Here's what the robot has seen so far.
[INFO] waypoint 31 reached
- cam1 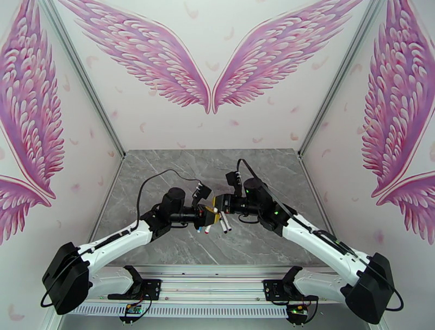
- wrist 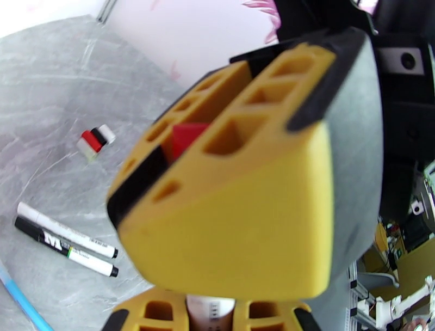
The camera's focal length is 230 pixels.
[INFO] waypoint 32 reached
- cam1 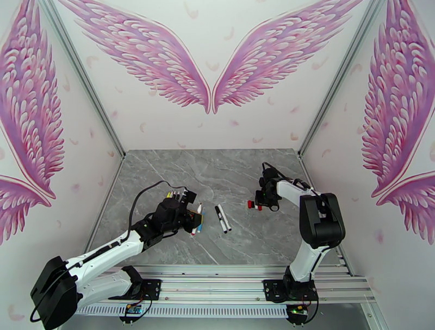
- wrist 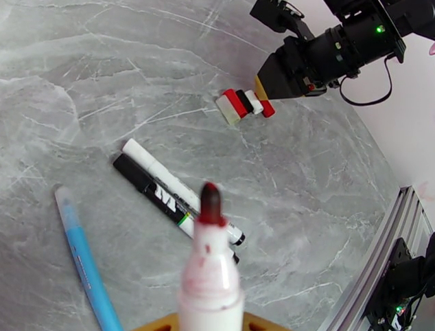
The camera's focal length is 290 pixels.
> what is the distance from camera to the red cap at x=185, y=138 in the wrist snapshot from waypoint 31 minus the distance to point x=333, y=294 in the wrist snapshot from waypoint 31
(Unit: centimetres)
That's about -45.8 cm.
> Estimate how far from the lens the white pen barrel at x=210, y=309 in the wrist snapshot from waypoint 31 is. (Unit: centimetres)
About 5.8 cm.
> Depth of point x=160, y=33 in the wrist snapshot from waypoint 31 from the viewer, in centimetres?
Roughly 57.5 cm.
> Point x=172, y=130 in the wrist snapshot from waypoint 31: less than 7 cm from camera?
yes
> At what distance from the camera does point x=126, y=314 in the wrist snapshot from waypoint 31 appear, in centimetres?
It's 5.7 cm away.
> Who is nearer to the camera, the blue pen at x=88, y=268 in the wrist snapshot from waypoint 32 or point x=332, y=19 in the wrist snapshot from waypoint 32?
The blue pen at x=88, y=268 in the wrist snapshot from waypoint 32 is closest.
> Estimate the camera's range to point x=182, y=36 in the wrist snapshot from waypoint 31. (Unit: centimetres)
I'd estimate 56.8 cm.
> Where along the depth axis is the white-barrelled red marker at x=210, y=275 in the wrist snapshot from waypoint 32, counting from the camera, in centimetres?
Around 5.5 cm.
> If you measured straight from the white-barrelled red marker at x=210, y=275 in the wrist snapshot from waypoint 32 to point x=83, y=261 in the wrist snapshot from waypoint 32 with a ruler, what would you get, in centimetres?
Straight line: 17.8 cm.
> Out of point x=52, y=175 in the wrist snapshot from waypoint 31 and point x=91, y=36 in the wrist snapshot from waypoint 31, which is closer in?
Point x=52, y=175 in the wrist snapshot from waypoint 31, I think.
